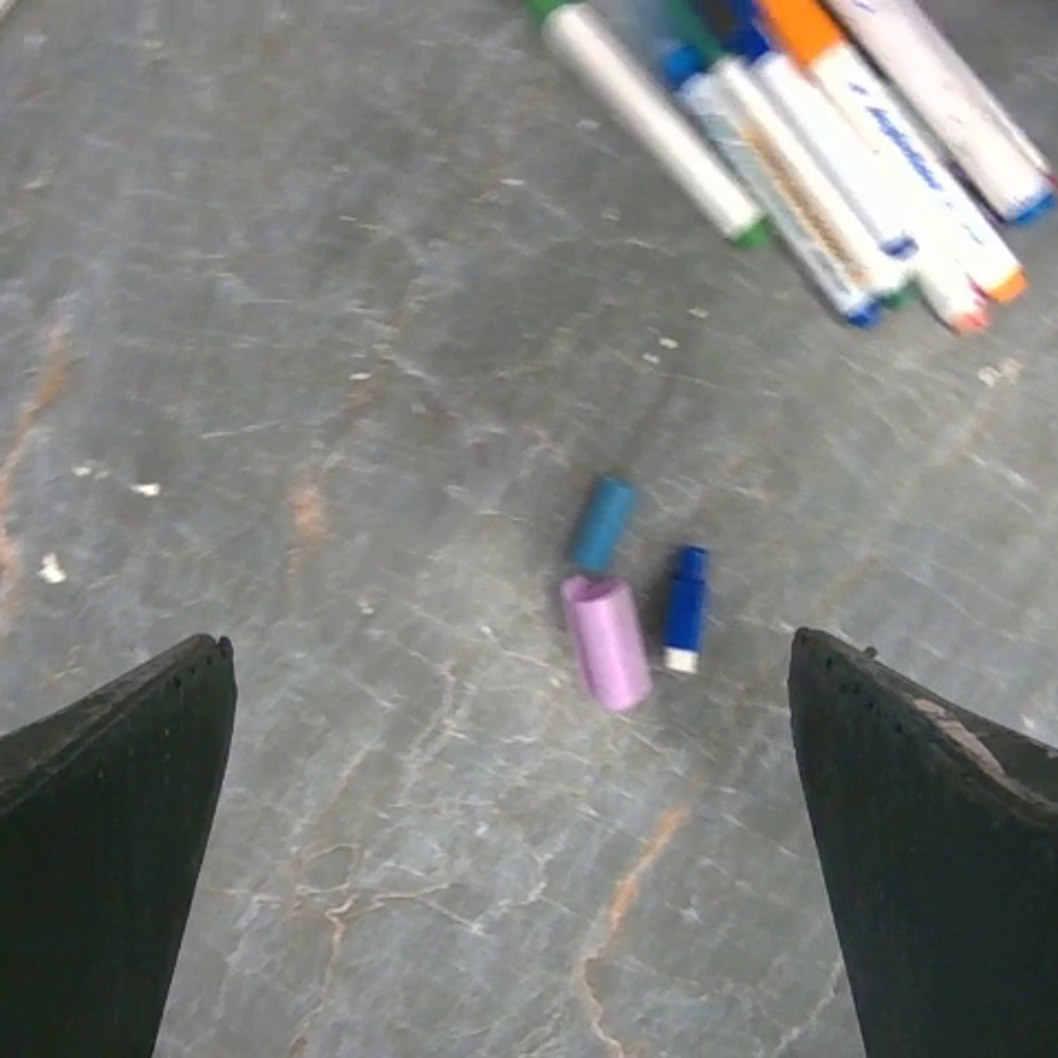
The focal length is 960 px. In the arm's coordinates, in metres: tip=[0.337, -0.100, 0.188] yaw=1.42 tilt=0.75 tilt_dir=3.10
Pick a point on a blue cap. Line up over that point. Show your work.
Blue cap: pixel (611, 505)
Spot straight below the gripper: (564, 513)
Gap right in the image ≈ 0.016 m
Gap up in the image ≈ 0.003 m
Image right, in the arm's axes = (cos(yaw), sin(yaw)) = (cos(1.42), sin(1.42)) = (0.150, 0.989)
Image up, in the arm's axes = (-sin(yaw), cos(yaw)) = (-0.989, 0.150)
Move = gap right × image right + gap up × image up = 0.016 × (0.150, 0.989) + 0.003 × (-0.989, 0.150) = (-0.001, 0.016) m
Target = tip + move = (0.337, -0.100) + (-0.001, 0.016) = (0.336, -0.084) m
Length of the move = √((-0.001)² + 0.016²) = 0.016 m
Lined up to begin with (within 0.02 m)? 0.016 < 0.02, so yes
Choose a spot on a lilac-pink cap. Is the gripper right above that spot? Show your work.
Lilac-pink cap: pixel (598, 600)
Spot straight below the gripper: (564, 513)
Gap right in the image ≈ 0.012 m
Gap up in the image ≈ -0.025 m
Image right, in the arm's axes = (cos(yaw), sin(yaw)) = (cos(1.42), sin(1.42)) = (0.150, 0.989)
Image up, in the arm's axes = (-sin(yaw), cos(yaw)) = (-0.989, 0.150)
Move = gap right × image right + gap up × image up = 0.012 × (0.150, 0.989) + (-0.025) × (-0.989, 0.150) = (0.027, 0.008) m
Target = tip + move = (0.337, -0.100) + (0.027, 0.008) = (0.364, -0.092) m
Length of the move = √(0.027² + 0.008²) = 0.028 m
Lined up (within 0.02 m)? 0.028 ≥ 0.02, so no
